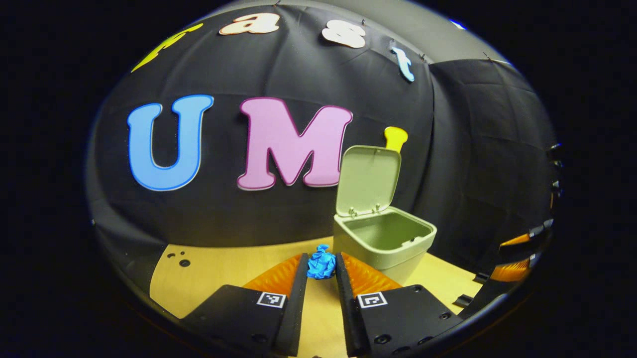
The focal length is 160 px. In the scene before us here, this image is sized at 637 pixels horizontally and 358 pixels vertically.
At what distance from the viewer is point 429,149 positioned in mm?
751

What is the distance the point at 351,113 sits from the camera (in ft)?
1.567

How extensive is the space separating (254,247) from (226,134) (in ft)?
1.636

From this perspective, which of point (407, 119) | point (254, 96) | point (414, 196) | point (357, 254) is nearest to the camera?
point (357, 254)

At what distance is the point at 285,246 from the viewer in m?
0.605

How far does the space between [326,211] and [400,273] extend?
1.282ft

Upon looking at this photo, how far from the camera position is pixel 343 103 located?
453mm

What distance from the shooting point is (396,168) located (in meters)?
0.413

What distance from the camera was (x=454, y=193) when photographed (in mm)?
664

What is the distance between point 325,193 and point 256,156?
0.281 m

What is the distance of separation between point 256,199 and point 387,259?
40.2cm

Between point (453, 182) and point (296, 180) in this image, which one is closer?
point (296, 180)

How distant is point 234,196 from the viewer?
1.389 ft

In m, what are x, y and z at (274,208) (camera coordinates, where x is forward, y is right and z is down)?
(0.503, -0.150, 0.090)

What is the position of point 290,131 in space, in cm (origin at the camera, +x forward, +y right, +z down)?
(41.4, -8.2, -16.8)

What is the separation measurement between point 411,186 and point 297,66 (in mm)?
804

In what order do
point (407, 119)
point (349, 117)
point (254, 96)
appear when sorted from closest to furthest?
point (254, 96) → point (349, 117) → point (407, 119)

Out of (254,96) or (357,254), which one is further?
(254,96)

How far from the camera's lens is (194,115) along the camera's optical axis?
27.3cm

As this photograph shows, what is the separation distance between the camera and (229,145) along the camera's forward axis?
1.175 ft

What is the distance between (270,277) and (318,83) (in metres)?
0.520

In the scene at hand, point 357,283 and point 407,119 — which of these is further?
point 407,119

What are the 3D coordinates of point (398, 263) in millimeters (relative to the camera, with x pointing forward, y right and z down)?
(227, 141, 162)
